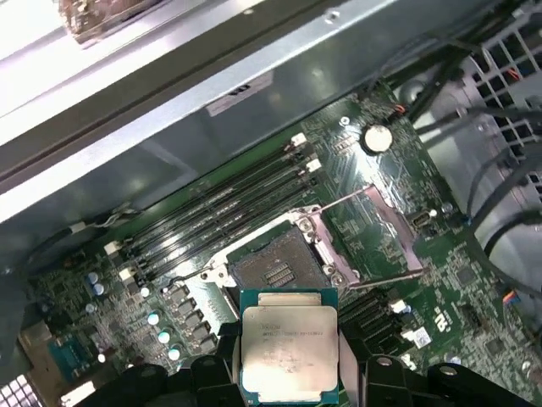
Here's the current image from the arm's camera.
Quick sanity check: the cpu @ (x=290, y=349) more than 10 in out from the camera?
no

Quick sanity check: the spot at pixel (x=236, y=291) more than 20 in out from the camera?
no

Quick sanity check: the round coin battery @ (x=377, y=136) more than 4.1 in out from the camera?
yes

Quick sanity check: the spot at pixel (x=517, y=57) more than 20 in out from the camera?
no

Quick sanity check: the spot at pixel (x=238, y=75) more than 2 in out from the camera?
yes

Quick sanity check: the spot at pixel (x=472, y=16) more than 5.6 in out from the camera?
yes

